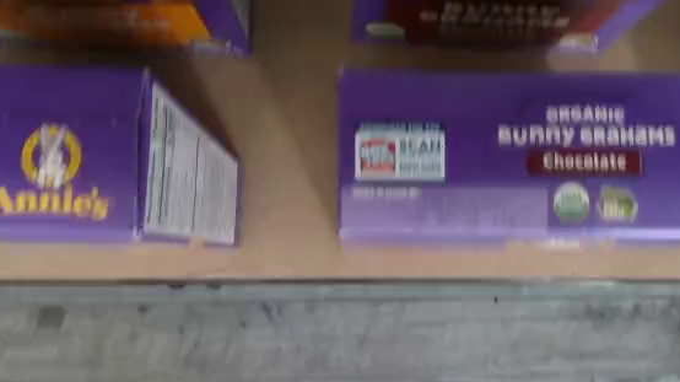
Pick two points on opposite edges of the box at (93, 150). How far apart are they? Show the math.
Actual span ≈ 4.7 cm
Opposite edges: (92, 240), (95, 69)
Span in the image = √((95 − 92)² + (240 − 69)²) = 171 px
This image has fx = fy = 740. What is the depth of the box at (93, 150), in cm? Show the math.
Depth = focal length × actual span / span in the image = 740 × 4.7 / 171 = 20.3 cm
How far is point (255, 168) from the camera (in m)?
0.404
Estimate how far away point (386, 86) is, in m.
0.205
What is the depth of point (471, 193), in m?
0.200
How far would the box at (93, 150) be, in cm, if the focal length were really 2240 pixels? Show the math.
Depth = focal length × actual span / span in the image = 2240 × 4.7 / 171 = 61.6 cm
